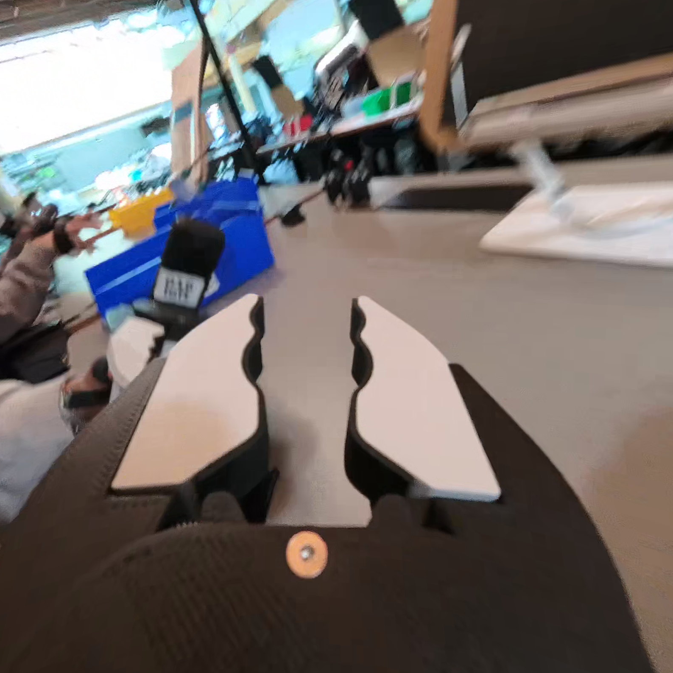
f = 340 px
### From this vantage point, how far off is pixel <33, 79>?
~427.2 cm

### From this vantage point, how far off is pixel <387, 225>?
~58.5 cm

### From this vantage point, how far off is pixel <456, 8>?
~33.3 cm

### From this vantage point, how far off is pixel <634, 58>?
~25.2 cm

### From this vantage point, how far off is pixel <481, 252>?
~42.2 cm

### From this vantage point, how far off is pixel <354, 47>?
~187.7 cm

